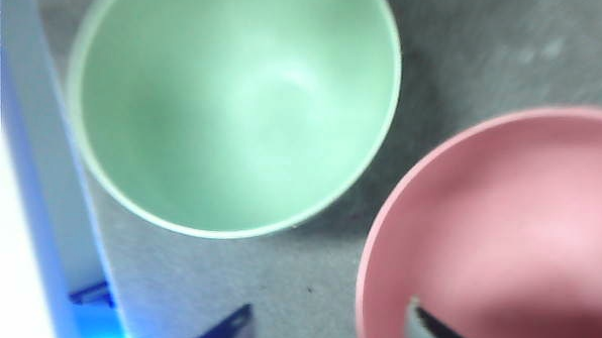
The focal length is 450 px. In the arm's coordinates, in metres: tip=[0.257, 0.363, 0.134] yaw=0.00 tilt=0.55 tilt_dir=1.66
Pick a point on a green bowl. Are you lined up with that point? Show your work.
Green bowl: at (237, 97)
Where the gripper would land: (340, 313)
Gap right in the image ≈ -0.062 m
Gap up in the image ≈ 0.124 m
Image right, in the arm's axes = (cos(yaw), sin(yaw)) = (cos(0.00), sin(0.00)) = (1.000, 0.000)
Image up, in the arm's axes = (-sin(yaw), cos(yaw)) = (0.000, 1.000)
Move = gap right · image right + gap up · image up = -0.062 · (1.000, 0.000) + 0.124 · (0.000, 1.000) = (-0.062, 0.124) m
Target = tip + move = (0.257, 0.363) + (-0.062, 0.124) = (0.195, 0.487) m
Distance to move = √((-0.062)² + 0.124²) = 0.139 m
Lined up (within 0.02 m)? 0.139 ≥ 0.02, so no
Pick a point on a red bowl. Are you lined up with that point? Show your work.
Red bowl: at (524, 250)
Where the gripper would land: (340, 313)
Gap right in the image ≈ 0.093 m
Gap up in the image ≈ 0.033 m
Image right, in the arm's axes = (cos(yaw), sin(yaw)) = (cos(0.00), sin(0.00)) = (1.000, 0.000)
Image up, in the arm's axes = (-sin(yaw), cos(yaw)) = (0.000, 1.000)
Move = gap right · image right + gap up · image up = 0.093 · (1.000, 0.000) + 0.033 · (0.000, 1.000) = (0.093, 0.033) m
Target = tip + move = (0.257, 0.363) + (0.093, 0.033) = (0.350, 0.396) m
Distance to move = √(0.093² + 0.033²) = 0.099 m
Lined up (within 0.02 m)? 0.099 ≥ 0.02, so no
